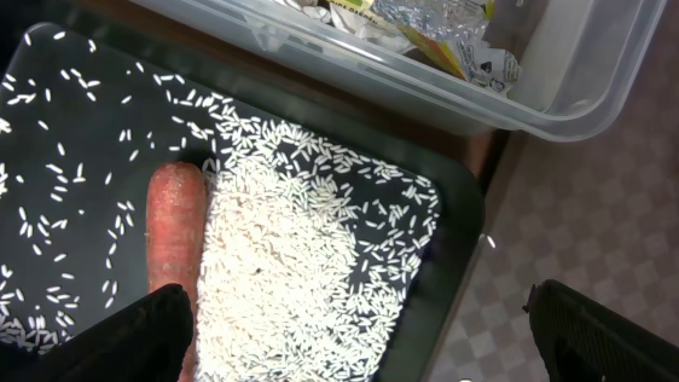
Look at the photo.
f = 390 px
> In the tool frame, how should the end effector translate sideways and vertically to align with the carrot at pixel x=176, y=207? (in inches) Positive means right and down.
(-3.4, +1.1)
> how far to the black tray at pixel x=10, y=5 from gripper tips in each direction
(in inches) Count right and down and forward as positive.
(-7.2, -2.3, +5.9)
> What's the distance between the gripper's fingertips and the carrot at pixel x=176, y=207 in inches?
4.9
